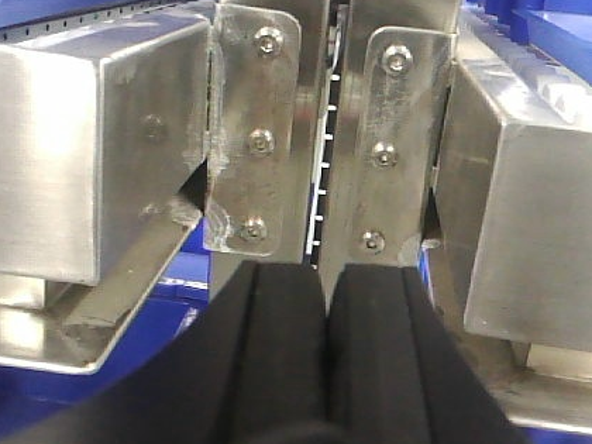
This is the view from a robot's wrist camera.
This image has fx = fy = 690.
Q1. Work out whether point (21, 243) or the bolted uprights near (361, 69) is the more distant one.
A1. bolted uprights near (361, 69)

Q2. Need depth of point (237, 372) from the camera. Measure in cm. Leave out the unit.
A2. 8.2

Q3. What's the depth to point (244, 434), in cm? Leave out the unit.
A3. 7.3

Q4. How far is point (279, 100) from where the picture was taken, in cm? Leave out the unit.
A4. 31.8

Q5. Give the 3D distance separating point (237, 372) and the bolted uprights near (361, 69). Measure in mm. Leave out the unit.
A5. 244

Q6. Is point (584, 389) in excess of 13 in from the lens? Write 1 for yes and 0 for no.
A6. 0

